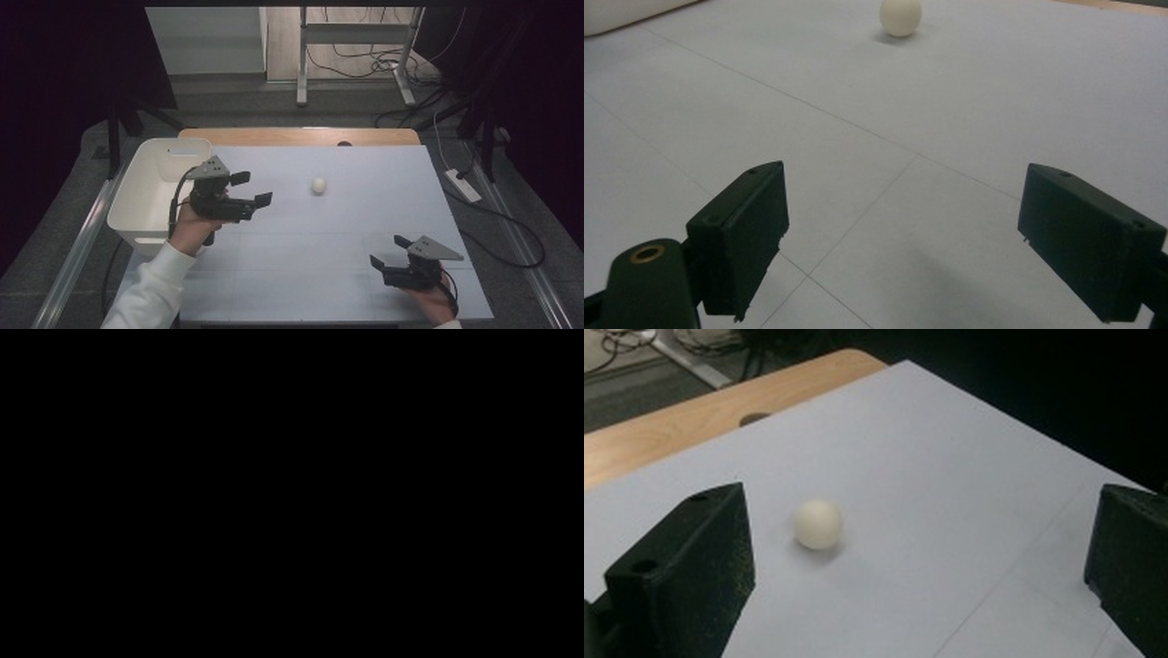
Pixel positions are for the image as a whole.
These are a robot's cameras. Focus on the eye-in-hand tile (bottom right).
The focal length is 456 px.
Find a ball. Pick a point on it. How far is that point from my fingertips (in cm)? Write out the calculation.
Where the fingertips would meet: at (911, 531), depth ≈ 10.8 cm
Ball: at (819, 524), depth ≈ 34.8 cm
Forward = object depth − fingertip depth = 34.8 − 10.8 = 24.0 cm
Right of the fingertips ≈ -6.0 cm
Down from the fingertips ≈ -1.6 cm
Straight-line distance = √(forward² + right² + down²) = √(24.0² + (-6.0)² + (-1.6)²) = 24.8 cm
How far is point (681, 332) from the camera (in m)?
2.038
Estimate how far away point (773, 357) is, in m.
2.023
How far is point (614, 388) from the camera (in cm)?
167.3
